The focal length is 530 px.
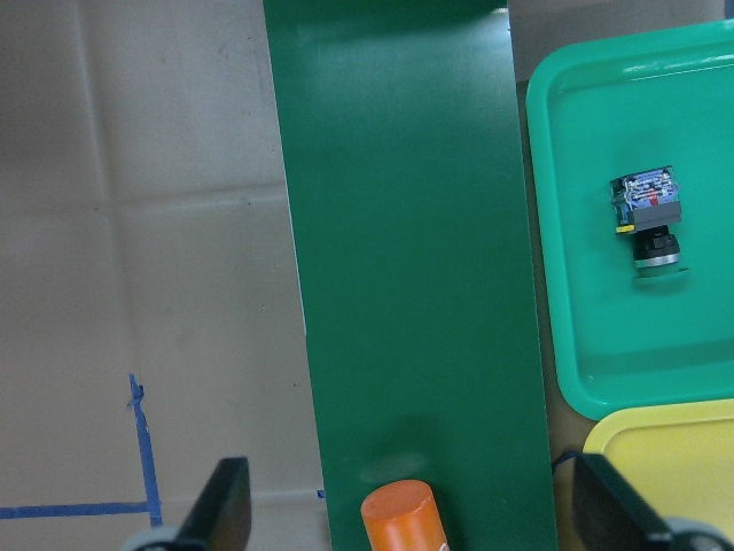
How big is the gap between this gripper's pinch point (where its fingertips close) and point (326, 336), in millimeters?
186

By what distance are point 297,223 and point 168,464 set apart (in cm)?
24.3

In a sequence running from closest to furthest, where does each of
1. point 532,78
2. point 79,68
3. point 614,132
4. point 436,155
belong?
point 436,155, point 532,78, point 614,132, point 79,68

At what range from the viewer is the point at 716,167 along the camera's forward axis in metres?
0.38

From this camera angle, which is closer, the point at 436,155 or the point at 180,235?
the point at 436,155

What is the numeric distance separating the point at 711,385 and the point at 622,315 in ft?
0.25

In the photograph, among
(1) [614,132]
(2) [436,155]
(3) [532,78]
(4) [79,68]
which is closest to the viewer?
(2) [436,155]

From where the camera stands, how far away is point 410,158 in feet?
1.07

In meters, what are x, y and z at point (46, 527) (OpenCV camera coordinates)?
(-0.278, 0.217, 0.445)

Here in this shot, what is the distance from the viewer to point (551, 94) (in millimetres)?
371

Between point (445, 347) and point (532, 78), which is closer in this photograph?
point (445, 347)

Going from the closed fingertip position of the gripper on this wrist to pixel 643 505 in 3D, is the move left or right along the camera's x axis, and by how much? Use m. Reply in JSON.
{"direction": "right", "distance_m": 0.049}

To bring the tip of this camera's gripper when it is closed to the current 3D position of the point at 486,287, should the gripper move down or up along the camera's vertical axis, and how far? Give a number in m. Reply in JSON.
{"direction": "up", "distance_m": 0.050}

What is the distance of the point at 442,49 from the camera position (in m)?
0.32

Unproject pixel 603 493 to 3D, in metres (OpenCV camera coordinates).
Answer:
(0.055, 0.053, 0.127)

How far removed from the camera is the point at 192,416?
0.43 meters

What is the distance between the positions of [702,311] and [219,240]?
36.8 cm

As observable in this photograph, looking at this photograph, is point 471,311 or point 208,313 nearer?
point 471,311

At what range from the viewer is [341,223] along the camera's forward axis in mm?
334

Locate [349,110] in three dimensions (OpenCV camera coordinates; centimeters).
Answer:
(-1.5, -9.9, 32.7)

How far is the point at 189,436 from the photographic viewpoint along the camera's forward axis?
1.407ft

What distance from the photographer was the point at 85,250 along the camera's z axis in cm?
42.3

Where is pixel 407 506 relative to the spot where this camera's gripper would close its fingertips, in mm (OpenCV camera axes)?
(10, 83, 163)

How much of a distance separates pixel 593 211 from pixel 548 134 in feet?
0.23

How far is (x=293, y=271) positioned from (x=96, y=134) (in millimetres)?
188

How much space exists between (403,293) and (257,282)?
0.441 feet

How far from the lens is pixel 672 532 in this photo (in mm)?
111
